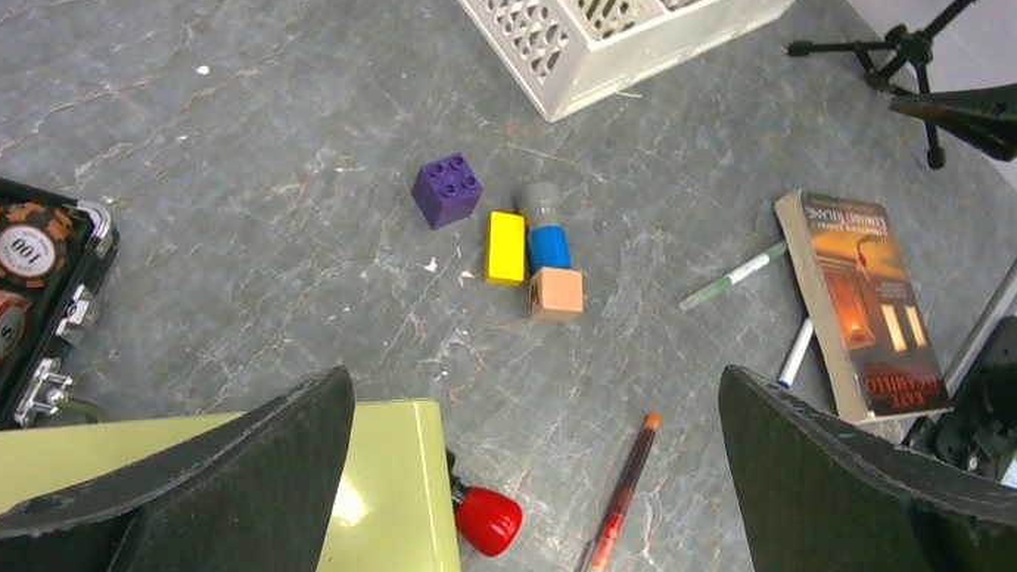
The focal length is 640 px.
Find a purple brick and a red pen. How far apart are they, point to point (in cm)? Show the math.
Purple brick: pixel (448, 185), depth ≈ 41.6 cm
Red pen: pixel (596, 553), depth ≈ 40.7 cm
Difference across the image ≈ 25.6 cm
Depth difference = 41.6 - 40.7 = 0.9 cm
Distance = √(difference across the image² + depth difference²) = √(25.6² + 0.9²) = 25.6 cm
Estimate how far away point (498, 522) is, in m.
0.366
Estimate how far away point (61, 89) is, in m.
0.393
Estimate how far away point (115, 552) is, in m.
0.065
